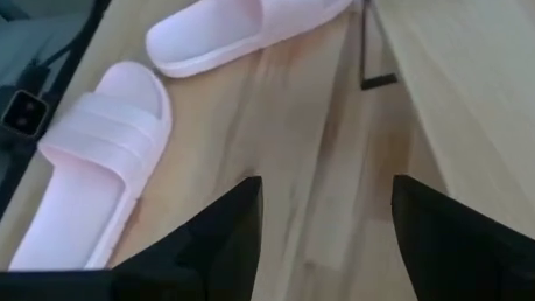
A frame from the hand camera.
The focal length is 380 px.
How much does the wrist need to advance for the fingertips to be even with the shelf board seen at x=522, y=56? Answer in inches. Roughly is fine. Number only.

5

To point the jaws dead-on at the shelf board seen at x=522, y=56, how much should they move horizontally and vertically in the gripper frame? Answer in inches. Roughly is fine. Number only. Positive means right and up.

(+5, +1)

